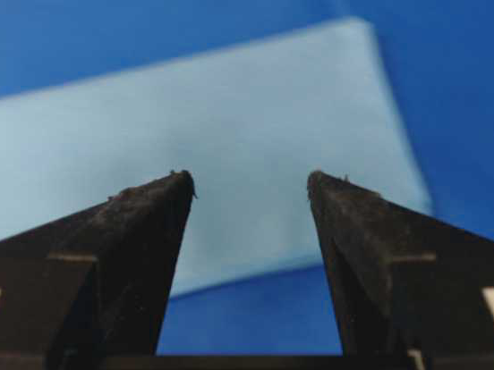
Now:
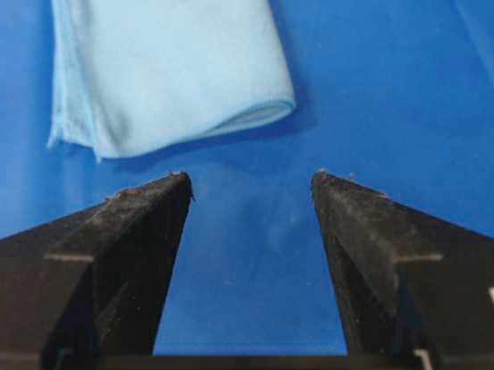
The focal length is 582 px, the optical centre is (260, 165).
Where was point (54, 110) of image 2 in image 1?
out of view
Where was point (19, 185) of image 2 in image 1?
out of view
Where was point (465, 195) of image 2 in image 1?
out of view
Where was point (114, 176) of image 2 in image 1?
out of view
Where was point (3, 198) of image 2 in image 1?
out of view
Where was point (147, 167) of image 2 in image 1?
out of view
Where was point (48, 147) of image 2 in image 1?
out of view
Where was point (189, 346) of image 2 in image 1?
out of view
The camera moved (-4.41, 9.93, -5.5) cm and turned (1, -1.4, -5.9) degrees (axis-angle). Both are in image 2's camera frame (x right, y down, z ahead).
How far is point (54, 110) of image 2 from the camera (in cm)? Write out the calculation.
In image 1: out of view, so can't triangulate
Depth ≈ 36.4 cm
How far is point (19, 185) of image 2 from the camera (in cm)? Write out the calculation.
In image 1: out of view, so can't triangulate
Depth ≈ 34.9 cm
